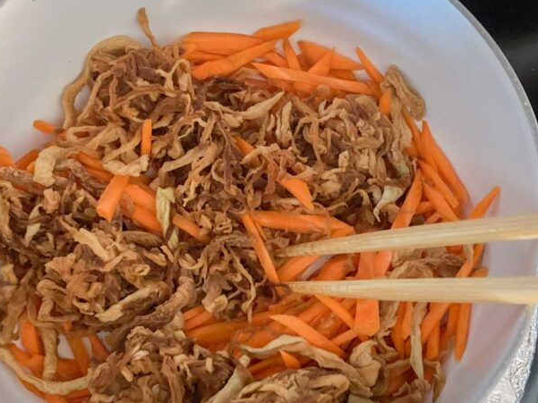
- Check whether the distance from the camera to the stir fry mixture at x=208, y=270 is below 20 centimeters.
= no
- Camera distance of the julienned carrot at x=311, y=79? Measure in centimeters. Digits only.
= 31.4
- Estimate depth: the spot at x=404, y=169. Measure in centimeters. Digits only.
= 30.7
